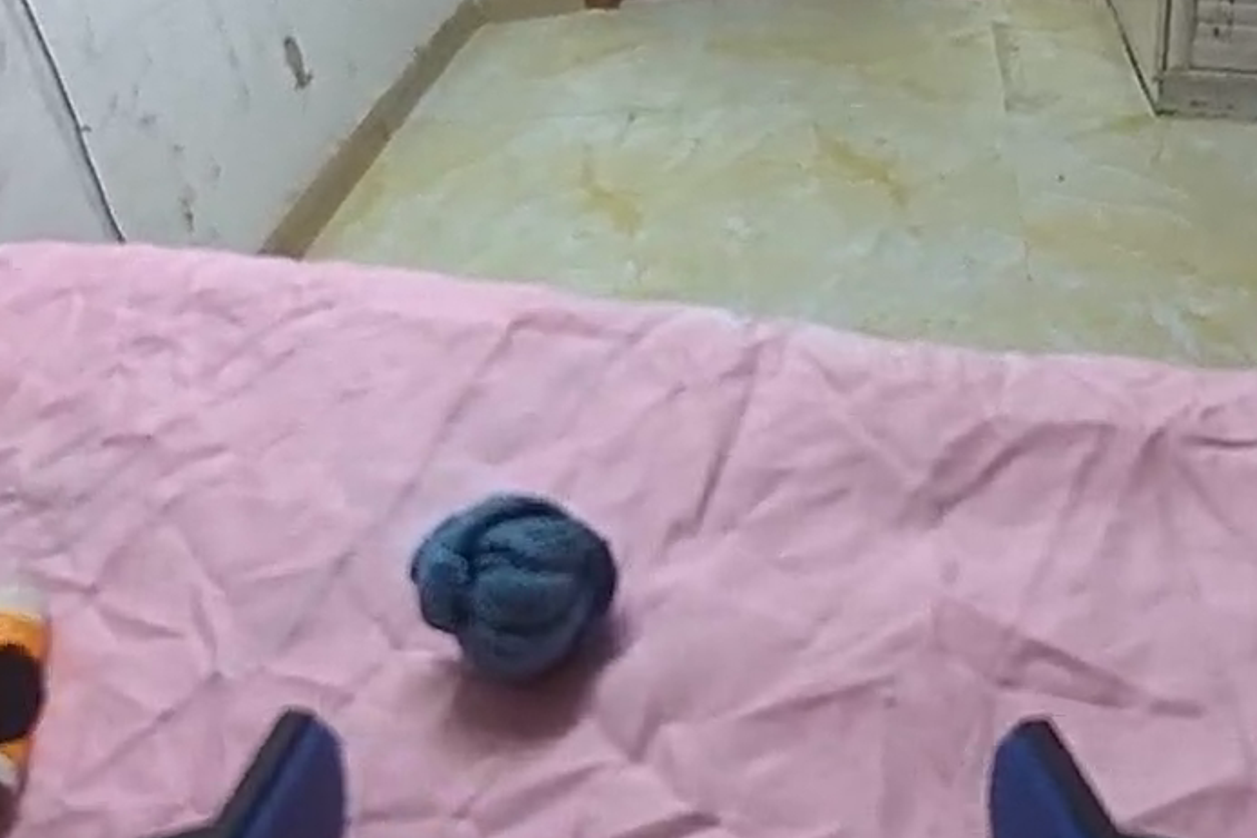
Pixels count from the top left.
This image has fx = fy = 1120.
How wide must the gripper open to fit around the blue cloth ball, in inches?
I'd put it at 1.3 inches.
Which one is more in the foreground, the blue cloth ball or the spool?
The blue cloth ball sits closer.
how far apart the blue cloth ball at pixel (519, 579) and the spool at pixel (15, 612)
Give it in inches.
approx 5.2 inches
